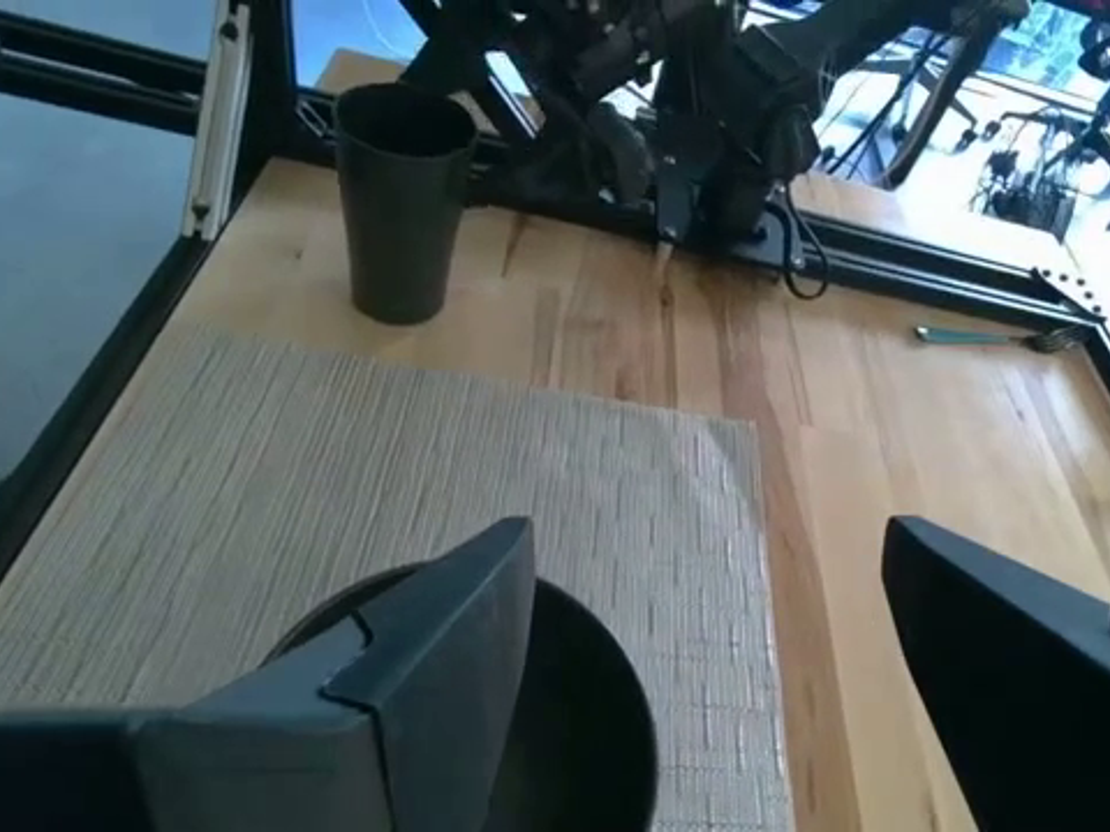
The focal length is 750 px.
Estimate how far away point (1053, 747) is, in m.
0.070
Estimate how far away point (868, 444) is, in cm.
54.2
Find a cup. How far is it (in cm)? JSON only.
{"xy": [408, 197], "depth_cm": 42.8}
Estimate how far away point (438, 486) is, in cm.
42.2
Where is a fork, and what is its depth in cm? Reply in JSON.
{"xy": [1007, 336], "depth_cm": 68.7}
